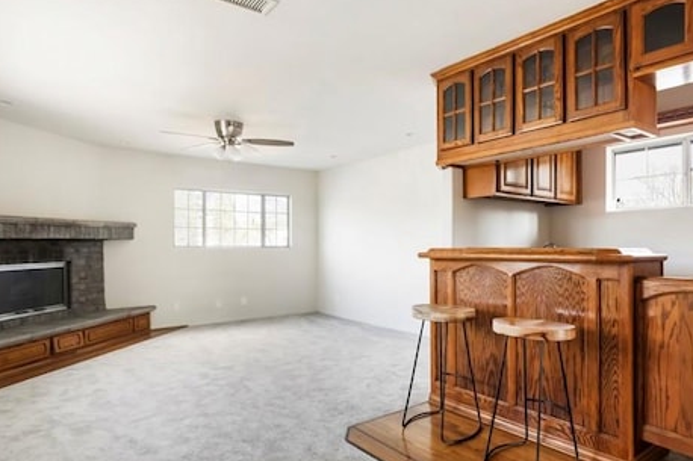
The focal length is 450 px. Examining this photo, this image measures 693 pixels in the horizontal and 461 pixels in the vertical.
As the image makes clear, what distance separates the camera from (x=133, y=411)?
3.47 meters

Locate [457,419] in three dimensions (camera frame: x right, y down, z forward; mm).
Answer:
(762, 1286, 2978)

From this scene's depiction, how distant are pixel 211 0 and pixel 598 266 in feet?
8.13

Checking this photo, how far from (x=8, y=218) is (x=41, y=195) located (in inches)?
27.1

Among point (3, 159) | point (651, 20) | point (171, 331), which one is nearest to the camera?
point (651, 20)

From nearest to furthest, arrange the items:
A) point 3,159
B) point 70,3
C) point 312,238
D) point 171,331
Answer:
point 70,3 → point 3,159 → point 171,331 → point 312,238

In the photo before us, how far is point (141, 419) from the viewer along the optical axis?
130 inches

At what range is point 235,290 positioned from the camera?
287 inches

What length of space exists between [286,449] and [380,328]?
12.5ft

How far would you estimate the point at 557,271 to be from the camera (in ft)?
8.17

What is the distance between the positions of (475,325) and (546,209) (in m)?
2.14

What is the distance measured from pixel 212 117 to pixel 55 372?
289 centimetres

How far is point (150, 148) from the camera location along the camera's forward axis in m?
6.43

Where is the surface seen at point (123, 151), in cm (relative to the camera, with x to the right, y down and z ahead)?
(-294, -104, 646)

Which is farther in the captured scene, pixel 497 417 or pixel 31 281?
pixel 31 281

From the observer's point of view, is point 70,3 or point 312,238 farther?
point 312,238

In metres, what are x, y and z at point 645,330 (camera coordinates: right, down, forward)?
(1.57, 0.52, 2.20)

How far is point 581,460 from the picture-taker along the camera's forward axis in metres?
2.30

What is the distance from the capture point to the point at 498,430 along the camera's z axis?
2.75 meters

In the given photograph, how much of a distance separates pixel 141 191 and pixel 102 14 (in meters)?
4.22

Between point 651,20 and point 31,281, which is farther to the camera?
point 31,281

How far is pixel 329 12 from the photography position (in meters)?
2.55

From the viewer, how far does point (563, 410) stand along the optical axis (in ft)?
8.01
